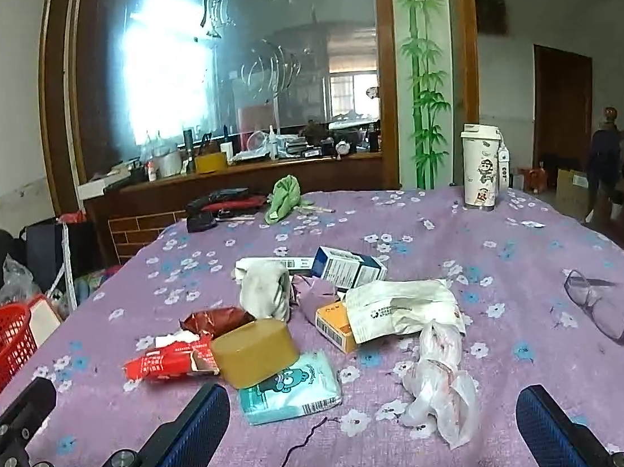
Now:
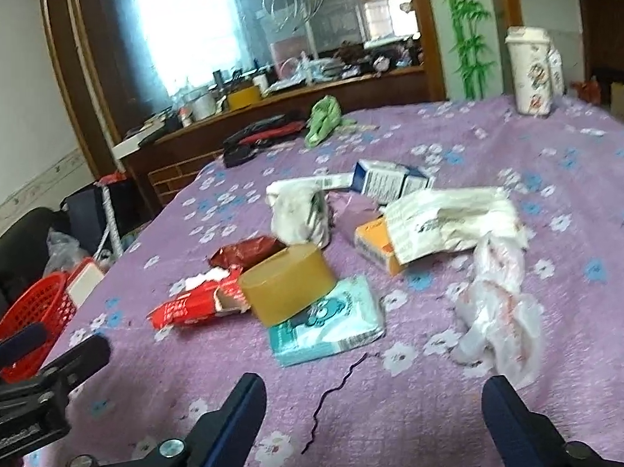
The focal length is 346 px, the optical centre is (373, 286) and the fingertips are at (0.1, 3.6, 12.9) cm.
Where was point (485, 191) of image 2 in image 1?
[431, 284]
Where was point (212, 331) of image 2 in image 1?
[181, 388]
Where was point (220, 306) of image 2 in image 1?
[195, 367]
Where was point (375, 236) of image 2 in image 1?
[333, 318]
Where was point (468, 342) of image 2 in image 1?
[414, 409]
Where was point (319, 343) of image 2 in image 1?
[285, 407]
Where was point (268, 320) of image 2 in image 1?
[239, 383]
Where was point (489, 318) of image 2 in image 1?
[432, 389]
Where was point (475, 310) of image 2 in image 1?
[420, 383]
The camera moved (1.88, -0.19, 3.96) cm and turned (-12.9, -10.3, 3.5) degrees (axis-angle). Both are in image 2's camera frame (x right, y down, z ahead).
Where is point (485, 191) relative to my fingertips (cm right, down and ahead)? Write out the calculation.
Match in image 1: (431, 284)
Lens distortion: too large to triangulate
Depth ≈ 25.5 cm
Right of the camera ≈ 8.9 cm
Down from the camera ≈ -7.5 cm
Offset = (right, down, depth) − fingertips = (8.9, -7.5, 25.5) − (0.1, 3.6, 12.9) = (8.8, -11.1, 12.6) cm
Between the fingers? no
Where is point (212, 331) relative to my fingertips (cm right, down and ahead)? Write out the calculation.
Match in image 1: (181, 388)
Lens distortion: too large to triangulate
Depth ≈ 26.2 cm
Right of the camera ≈ -13.3 cm
Down from the camera ≈ 3.8 cm
Offset = (right, down, depth) − fingertips = (-13.3, 3.8, 26.2) − (0.1, 3.6, 12.9) = (-13.4, 0.2, 13.3) cm
Between the fingers? no
